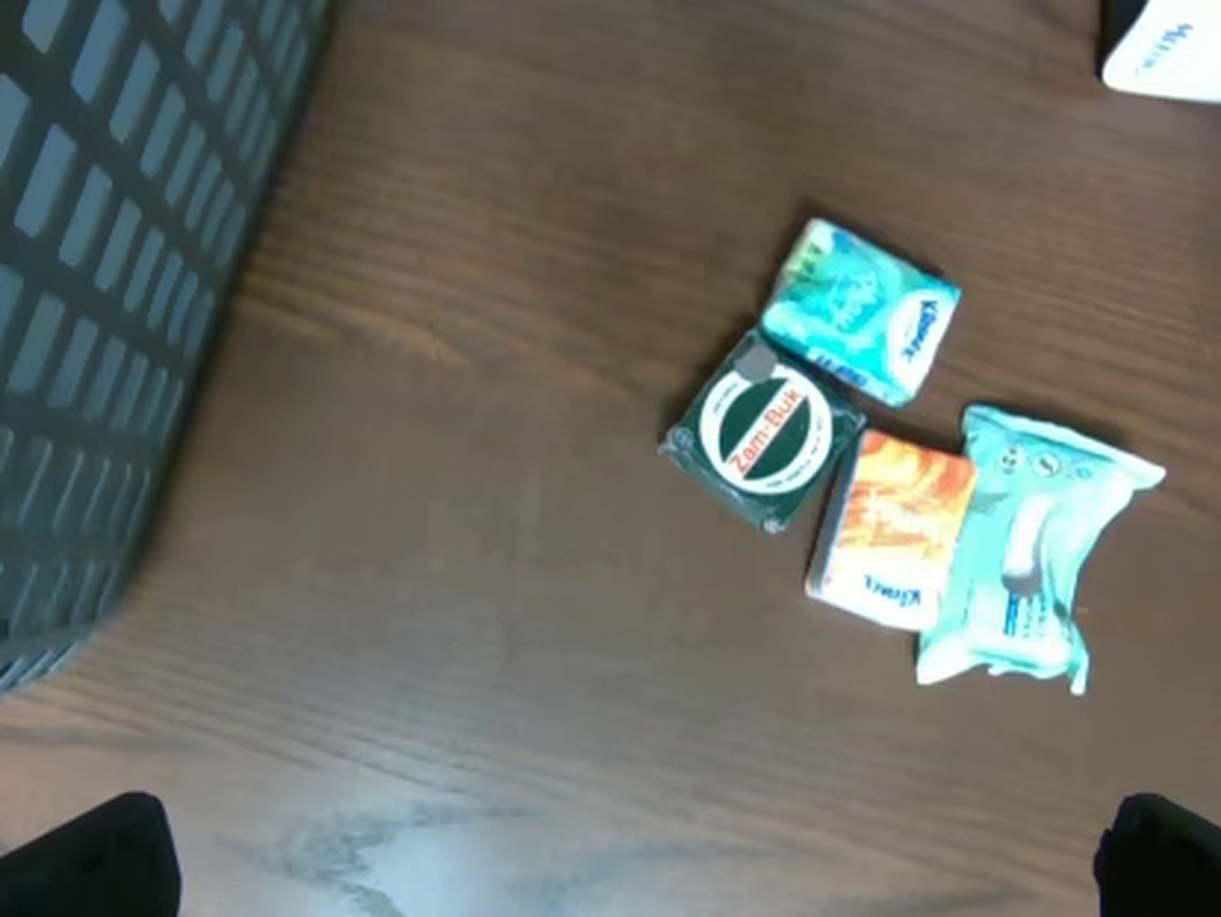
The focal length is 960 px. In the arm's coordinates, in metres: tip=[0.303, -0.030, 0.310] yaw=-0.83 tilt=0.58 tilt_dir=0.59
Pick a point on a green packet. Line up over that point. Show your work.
Green packet: at (762, 434)
Going straight down, the gripper lands at: (549, 674)
Error right in the image ≈ 0.085 m
Error up in the image ≈ 0.102 m
Image right, in the arm's axes = (cos(yaw), sin(yaw)) = (cos(-0.83), sin(-0.83)) = (0.675, -0.738)
Image up, in the arm's axes = (-sin(yaw), cos(yaw)) = (0.738, 0.675)
Move = error right * image right + error up * image up = 0.085 * (0.675, -0.738) + 0.102 * (0.738, 0.675) = (0.133, 0.006) m
New position = tip + move = (0.303, -0.030) + (0.133, 0.006) = (0.436, -0.024) m
Distance to move = sqrt(0.133^2 + 0.006^2) = 0.133 m
Lined up already (within 0.02 m)? 0.133 >= 0.02, so no
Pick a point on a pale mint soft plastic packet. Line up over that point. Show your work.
Pale mint soft plastic packet: at (1057, 482)
Going straight down, the gripper lands at: (549, 674)
Error right in the image ≈ 0.208 m
Error up in the image ≈ 0.084 m
Image right, in the arm's axes = (cos(yaw), sin(yaw)) = (cos(-0.83), sin(-0.83)) = (0.675, -0.738)
Image up, in the arm's axes = (-sin(yaw), cos(yaw)) = (0.738, 0.675)
Move = error right * image right + error up * image up = 0.208 * (0.675, -0.738) + 0.084 * (0.738, 0.675) = (0.202, -0.097) m
New position = tip + move = (0.303, -0.030) + (0.202, -0.097) = (0.505, -0.127) m
Distance to move = sqrt(0.202^2 + (-0.097)^2) = 0.224 m
Lined up already (within 0.02 m)? 0.224 >= 0.02, so no
